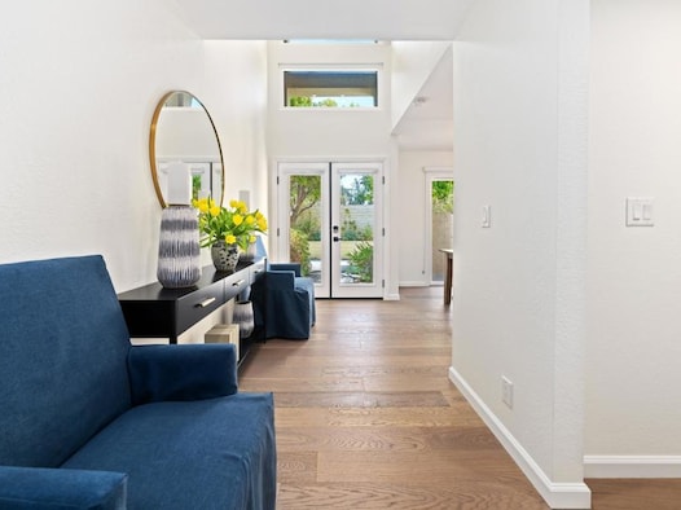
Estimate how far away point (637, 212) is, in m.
1.744
